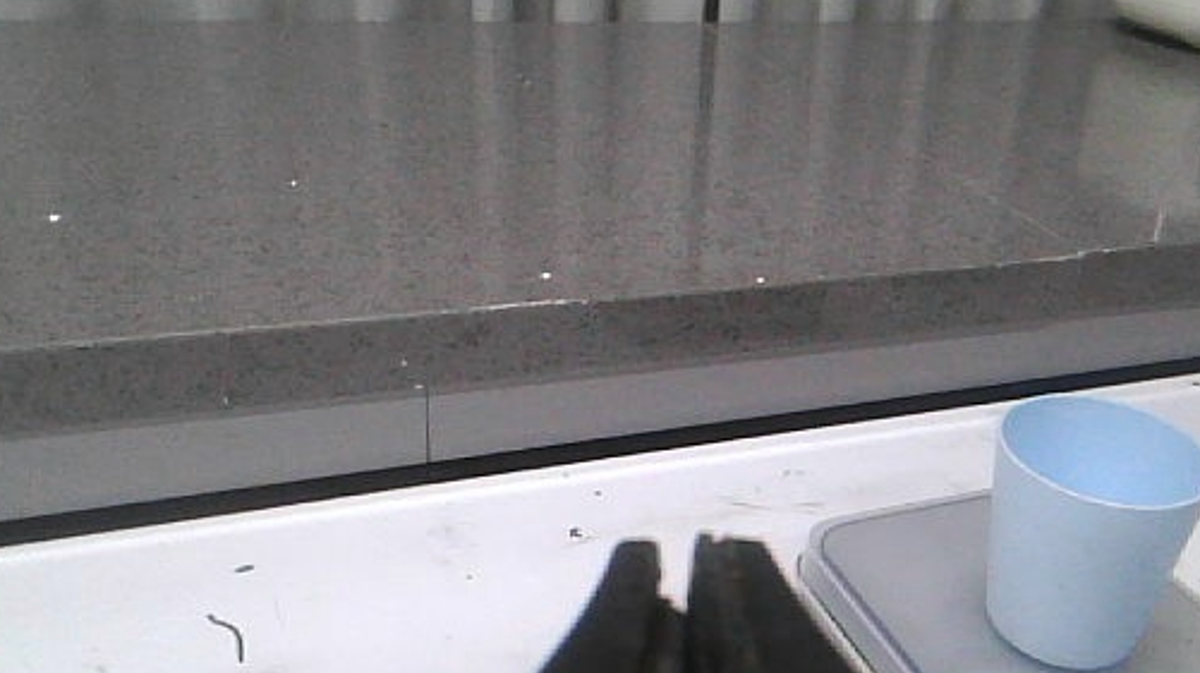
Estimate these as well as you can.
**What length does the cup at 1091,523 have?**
101mm.

